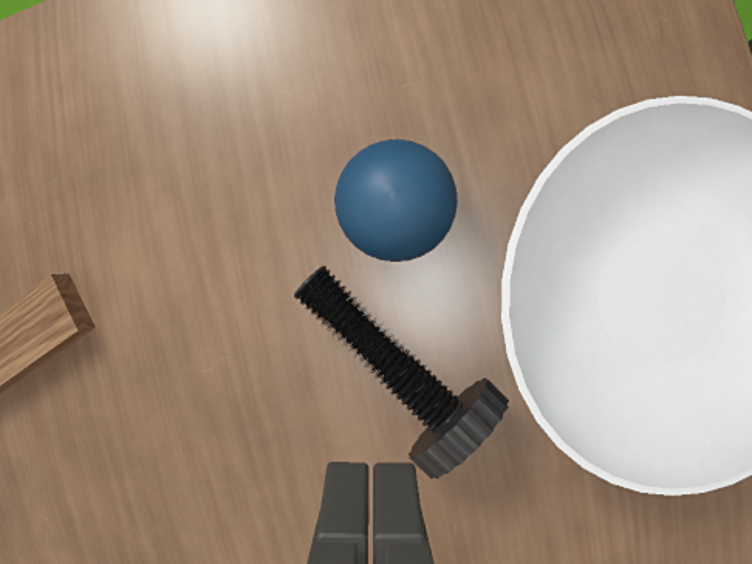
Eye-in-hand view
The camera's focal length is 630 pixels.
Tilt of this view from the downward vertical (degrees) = 6
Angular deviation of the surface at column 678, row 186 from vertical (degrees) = 60
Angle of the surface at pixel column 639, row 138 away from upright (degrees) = 38
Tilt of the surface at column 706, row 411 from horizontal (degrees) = 38
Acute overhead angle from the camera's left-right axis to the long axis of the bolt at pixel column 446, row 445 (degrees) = 45
